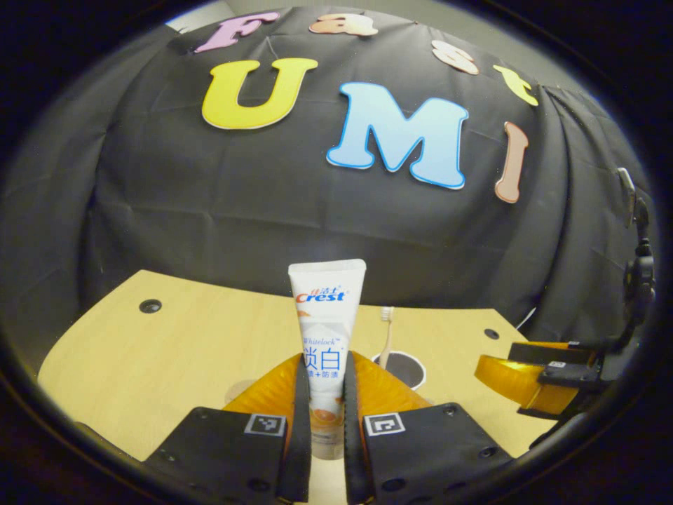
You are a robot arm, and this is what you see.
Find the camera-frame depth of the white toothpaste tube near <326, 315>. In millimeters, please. 103 millimeters
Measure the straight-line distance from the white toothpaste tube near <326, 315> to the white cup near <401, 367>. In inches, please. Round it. 10 inches
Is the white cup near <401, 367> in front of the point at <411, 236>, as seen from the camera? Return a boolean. True
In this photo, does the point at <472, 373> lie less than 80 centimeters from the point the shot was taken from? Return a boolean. True
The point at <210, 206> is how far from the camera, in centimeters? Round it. 58 centimeters
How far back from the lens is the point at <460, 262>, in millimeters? 684 millimeters
